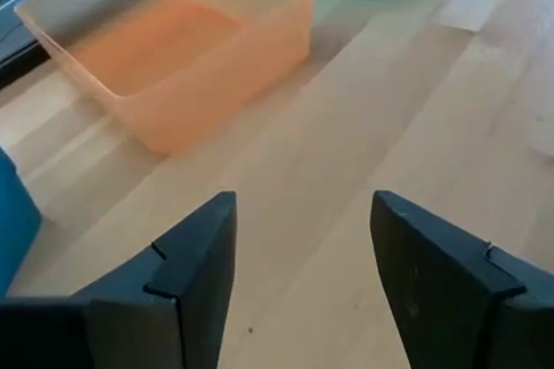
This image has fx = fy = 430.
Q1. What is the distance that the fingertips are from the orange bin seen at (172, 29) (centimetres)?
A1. 40.7

